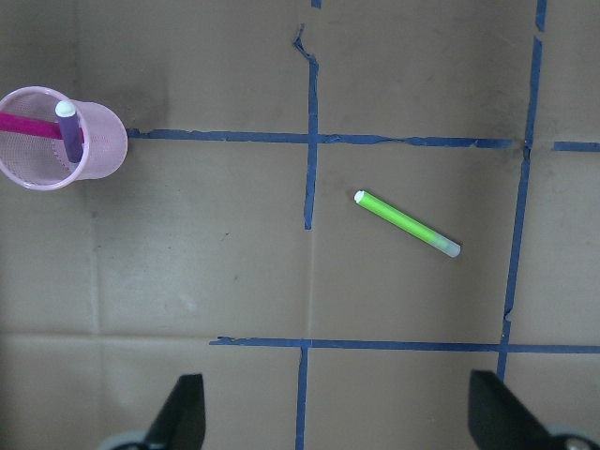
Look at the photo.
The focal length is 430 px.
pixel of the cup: (103, 155)
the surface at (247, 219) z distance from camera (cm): 49.0
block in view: no
